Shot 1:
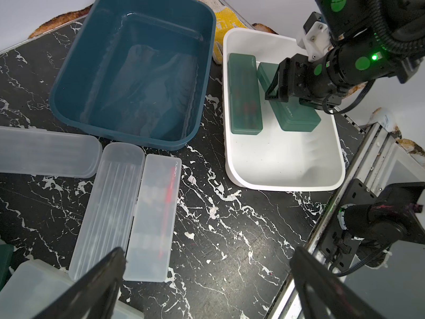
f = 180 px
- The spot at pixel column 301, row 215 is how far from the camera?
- ~0.391 meters
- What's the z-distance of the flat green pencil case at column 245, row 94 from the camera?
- ~0.376 meters
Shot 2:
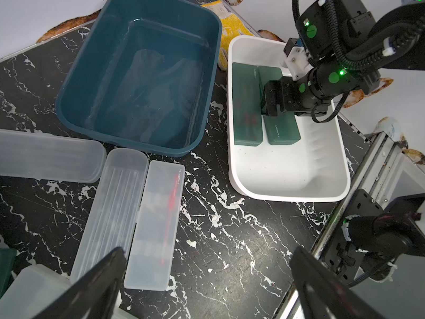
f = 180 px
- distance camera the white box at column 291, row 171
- ~0.411 meters
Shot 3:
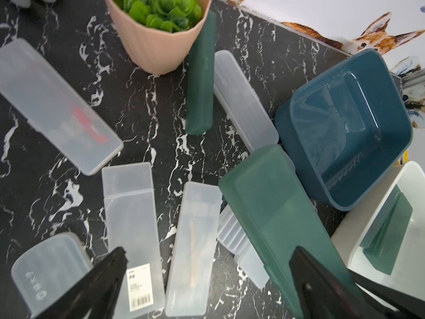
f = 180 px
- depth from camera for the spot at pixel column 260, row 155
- ~0.163 meters
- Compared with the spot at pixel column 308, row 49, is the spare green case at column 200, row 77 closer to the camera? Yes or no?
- yes
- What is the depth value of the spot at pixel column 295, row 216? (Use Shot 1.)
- ~0.387 meters
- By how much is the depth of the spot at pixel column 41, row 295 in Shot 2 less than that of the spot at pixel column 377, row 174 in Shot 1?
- 0.202 meters
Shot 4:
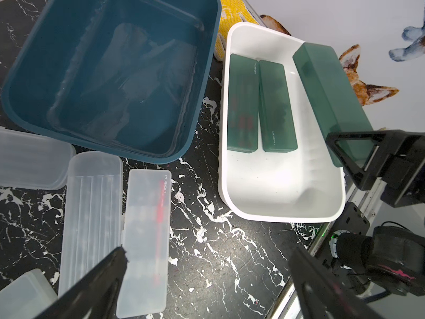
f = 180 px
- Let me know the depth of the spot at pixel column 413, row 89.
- ~0.391 meters
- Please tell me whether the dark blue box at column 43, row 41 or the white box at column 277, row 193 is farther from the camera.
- the white box
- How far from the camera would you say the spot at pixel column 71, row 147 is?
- ~0.277 meters
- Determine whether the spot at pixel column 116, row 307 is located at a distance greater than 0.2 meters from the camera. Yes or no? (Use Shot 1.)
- no
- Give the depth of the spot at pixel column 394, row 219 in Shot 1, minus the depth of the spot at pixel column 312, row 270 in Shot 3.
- 0.211 meters
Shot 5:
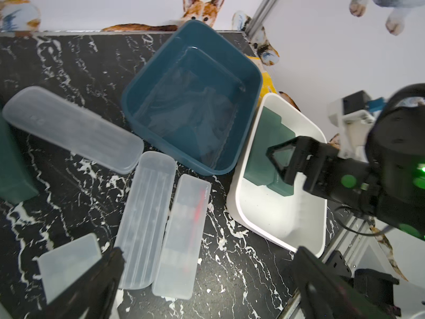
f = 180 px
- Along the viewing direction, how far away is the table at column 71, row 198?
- ~0.293 meters
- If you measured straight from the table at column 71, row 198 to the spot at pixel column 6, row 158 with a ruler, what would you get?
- ~0.098 meters
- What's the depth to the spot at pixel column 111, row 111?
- ~0.363 meters
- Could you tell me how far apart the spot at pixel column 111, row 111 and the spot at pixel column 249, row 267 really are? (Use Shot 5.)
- ~0.424 meters
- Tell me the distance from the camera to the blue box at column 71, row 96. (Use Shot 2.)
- ~0.304 meters
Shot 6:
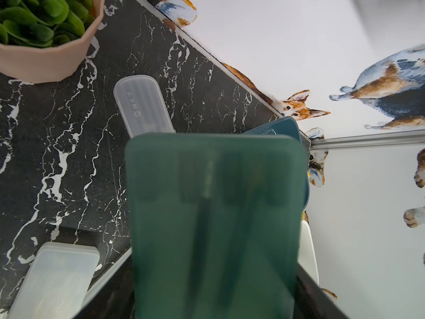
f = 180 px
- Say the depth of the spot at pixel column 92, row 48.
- ~0.261 meters
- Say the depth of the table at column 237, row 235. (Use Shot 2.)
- ~0.353 meters
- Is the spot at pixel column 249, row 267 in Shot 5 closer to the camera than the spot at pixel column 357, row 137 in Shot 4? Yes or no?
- no
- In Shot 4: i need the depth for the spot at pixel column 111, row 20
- ~0.340 meters
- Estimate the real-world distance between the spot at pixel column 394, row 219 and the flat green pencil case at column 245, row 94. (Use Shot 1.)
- ~0.324 meters
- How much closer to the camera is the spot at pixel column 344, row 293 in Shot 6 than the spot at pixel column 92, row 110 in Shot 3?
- 0.202 meters
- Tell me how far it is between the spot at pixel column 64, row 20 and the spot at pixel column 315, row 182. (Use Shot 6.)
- ~0.812 meters
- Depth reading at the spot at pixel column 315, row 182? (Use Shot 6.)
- ~0.722 meters
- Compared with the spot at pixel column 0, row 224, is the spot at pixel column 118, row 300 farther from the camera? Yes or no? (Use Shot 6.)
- no
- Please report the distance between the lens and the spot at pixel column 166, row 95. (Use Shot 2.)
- ~0.401 meters
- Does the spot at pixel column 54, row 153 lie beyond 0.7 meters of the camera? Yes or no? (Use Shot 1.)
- no
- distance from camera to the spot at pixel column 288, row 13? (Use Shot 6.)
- ~0.303 meters
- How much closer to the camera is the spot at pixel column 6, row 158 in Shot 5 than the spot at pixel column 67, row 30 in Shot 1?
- 0.174 meters
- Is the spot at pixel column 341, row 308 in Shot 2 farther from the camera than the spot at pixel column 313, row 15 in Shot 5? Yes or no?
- no
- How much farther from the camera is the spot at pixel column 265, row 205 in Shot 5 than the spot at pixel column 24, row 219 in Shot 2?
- 0.162 meters
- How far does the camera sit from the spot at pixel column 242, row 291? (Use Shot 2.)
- ~0.327 meters
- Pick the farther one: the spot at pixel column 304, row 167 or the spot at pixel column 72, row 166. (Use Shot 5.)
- the spot at pixel column 72, row 166
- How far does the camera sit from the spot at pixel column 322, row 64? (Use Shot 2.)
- ~0.259 meters
